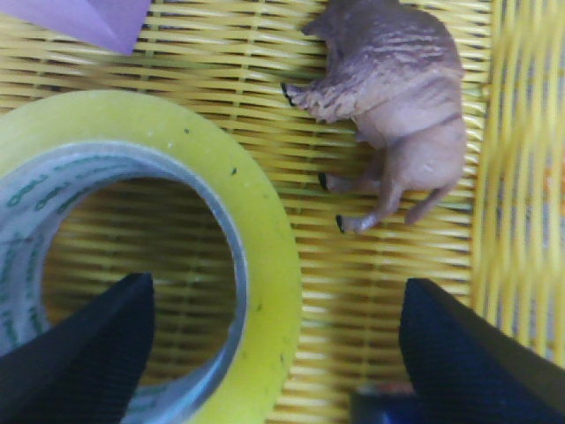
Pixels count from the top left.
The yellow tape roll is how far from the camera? about 0.129 meters
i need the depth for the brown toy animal about 0.149 meters
